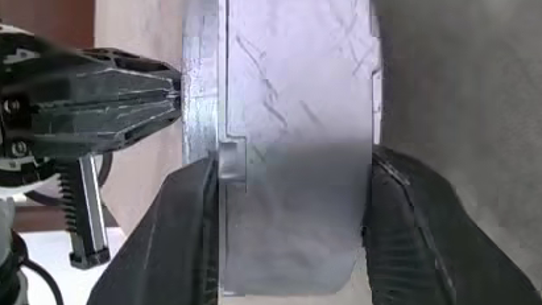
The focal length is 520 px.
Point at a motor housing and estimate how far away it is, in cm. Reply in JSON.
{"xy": [305, 90], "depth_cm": 8.5}
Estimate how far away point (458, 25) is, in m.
0.119
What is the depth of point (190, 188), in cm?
8.0
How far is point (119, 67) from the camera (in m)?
0.143
